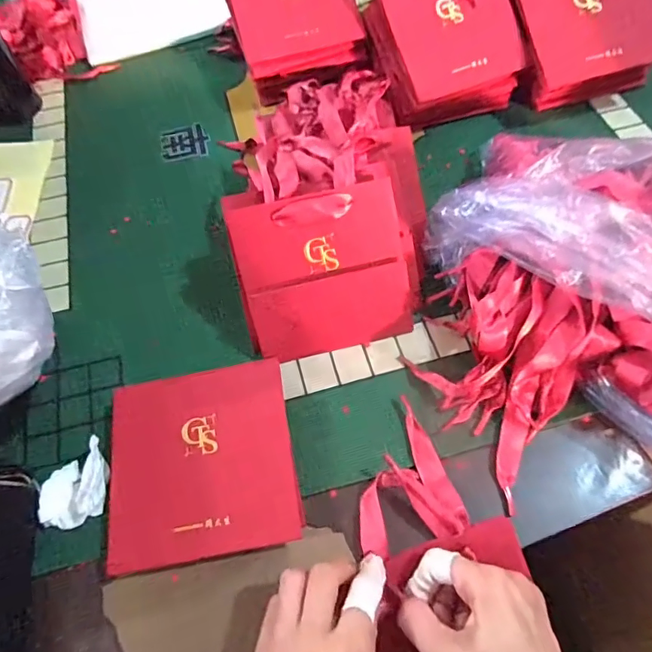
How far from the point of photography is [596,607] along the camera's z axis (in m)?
0.463

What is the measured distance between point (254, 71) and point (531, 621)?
586mm

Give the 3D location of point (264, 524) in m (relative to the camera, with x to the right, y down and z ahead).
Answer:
(-0.045, 0.146, 0.354)

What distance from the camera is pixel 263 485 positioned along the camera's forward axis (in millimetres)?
369

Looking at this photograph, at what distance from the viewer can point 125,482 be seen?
1.205 feet

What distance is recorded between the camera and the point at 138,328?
46.7 cm

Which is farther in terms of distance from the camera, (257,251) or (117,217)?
(117,217)

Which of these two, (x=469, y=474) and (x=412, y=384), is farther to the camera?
(x=412, y=384)

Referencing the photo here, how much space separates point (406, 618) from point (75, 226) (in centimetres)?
48.2

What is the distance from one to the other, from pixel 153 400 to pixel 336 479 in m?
0.163

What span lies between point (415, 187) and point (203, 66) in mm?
359

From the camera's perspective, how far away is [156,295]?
485 millimetres

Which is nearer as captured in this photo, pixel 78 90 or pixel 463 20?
pixel 463 20

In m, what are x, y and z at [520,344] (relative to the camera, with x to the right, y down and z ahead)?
(0.162, 0.015, 0.399)

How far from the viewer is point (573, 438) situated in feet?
1.291

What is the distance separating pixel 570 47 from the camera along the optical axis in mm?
533

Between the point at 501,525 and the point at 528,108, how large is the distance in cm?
47.5

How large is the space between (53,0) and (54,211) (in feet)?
1.177

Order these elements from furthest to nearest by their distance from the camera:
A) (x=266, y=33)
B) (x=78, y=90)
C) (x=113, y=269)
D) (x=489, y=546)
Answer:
(x=78, y=90) > (x=266, y=33) > (x=113, y=269) > (x=489, y=546)

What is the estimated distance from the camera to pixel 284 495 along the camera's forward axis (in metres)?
0.366

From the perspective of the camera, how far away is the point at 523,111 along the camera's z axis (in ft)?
1.868

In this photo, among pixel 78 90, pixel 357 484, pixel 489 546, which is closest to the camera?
pixel 489 546

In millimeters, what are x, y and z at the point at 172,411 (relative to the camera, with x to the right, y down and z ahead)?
(-125, 70, 392)
